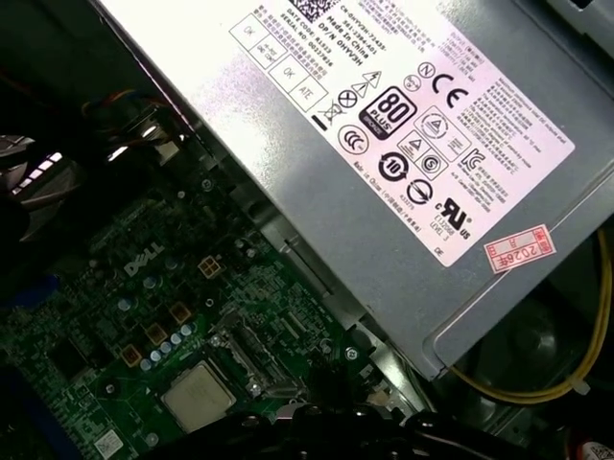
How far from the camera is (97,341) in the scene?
221 millimetres

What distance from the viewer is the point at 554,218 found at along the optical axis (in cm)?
8.6

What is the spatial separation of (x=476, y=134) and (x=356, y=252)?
40mm

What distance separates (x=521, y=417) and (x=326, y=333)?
0.407 feet

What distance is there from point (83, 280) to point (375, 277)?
0.206m

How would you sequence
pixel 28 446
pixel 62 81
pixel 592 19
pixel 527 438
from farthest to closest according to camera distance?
pixel 527 438 > pixel 28 446 > pixel 62 81 > pixel 592 19

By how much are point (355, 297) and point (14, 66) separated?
0.456 feet

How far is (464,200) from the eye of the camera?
0.283 ft

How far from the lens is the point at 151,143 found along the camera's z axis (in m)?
0.198

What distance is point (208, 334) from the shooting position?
220 mm

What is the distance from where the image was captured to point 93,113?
6.70 inches

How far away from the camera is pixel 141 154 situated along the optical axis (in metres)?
0.201

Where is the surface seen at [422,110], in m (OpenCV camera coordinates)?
(0.027, -0.029, 0.089)

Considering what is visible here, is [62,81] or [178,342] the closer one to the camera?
[62,81]

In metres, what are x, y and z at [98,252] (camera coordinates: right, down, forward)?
(-0.127, 0.011, 0.228)

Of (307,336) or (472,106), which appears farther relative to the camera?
(307,336)

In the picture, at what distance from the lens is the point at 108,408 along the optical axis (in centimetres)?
21.7

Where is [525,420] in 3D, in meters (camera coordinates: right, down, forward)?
(0.127, 0.109, 0.219)

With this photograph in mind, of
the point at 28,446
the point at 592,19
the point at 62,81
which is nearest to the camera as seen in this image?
the point at 592,19

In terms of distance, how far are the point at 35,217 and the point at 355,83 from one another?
15.0 centimetres

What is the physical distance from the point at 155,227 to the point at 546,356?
251 millimetres

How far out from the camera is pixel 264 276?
22.7 cm

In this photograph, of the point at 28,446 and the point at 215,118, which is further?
the point at 28,446
